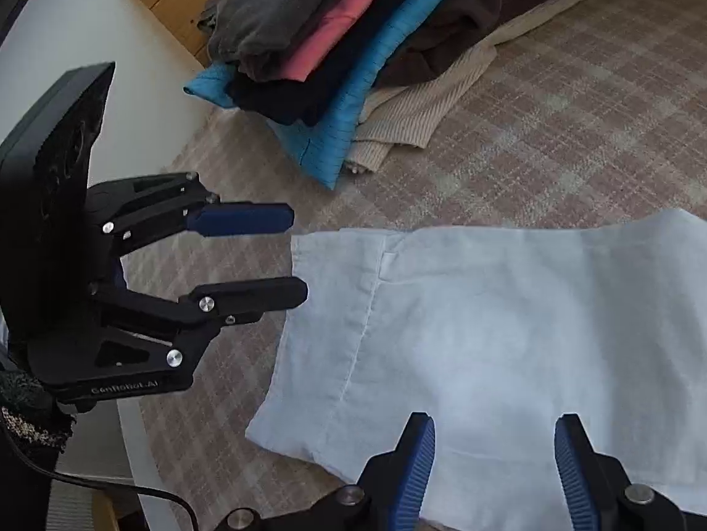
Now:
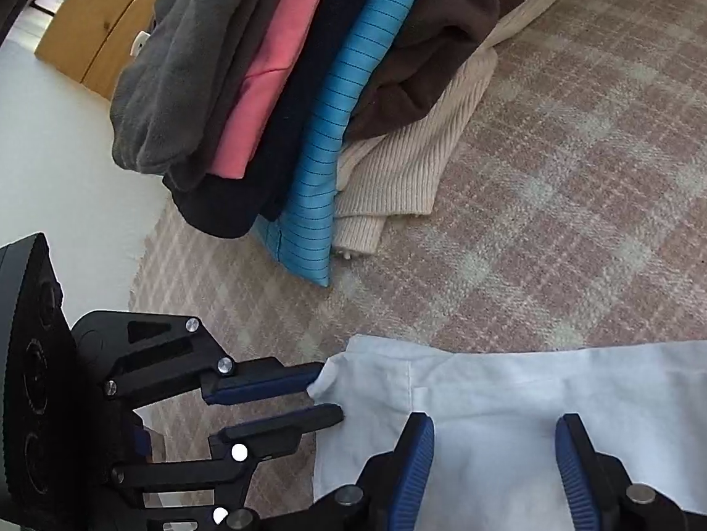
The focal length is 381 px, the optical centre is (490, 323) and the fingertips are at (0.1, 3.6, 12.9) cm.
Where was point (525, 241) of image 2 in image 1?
[491, 169]
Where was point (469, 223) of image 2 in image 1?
[451, 156]
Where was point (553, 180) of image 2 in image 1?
[518, 133]
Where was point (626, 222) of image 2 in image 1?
[567, 161]
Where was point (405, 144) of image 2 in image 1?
[416, 98]
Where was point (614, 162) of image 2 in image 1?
[566, 125]
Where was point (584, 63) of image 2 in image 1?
[558, 63]
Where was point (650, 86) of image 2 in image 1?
[604, 81]
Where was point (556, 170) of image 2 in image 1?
[521, 127]
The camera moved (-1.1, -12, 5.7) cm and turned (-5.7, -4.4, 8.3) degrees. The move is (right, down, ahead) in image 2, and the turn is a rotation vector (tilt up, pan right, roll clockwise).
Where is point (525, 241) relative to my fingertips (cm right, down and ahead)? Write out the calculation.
In image 1: (491, 169)
Lens distortion: too large to triangulate
Depth by eye: about 12.3 cm
Right of the camera = (x - centre x) * depth / focal length = (525 - 490) * 12.3 / 381 = 1.1 cm
Down from the camera = (y - centre y) * depth / focal length = (241 - 323) * 12.3 / 381 = -2.6 cm
Offset = (right, down, depth) - fingertips = (1.1, -2.6, 12.3) - (0.1, 3.6, 12.9) = (1.0, -6.2, -0.6) cm
Between the fingers? no
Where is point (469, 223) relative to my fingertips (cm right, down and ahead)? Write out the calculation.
In image 1: (451, 156)
Lens distortion: too large to triangulate
Depth by eye: about 13.3 cm
Right of the camera = (x - centre x) * depth / focal length = (469 - 490) * 13.3 / 381 = -0.7 cm
Down from the camera = (y - centre y) * depth / focal length = (223 - 323) * 13.3 / 381 = -3.5 cm
Offset = (right, down, depth) - fingertips = (-0.7, -3.5, 13.3) - (0.1, 3.6, 12.9) = (-0.8, -7.1, 0.4) cm
Between the fingers? no
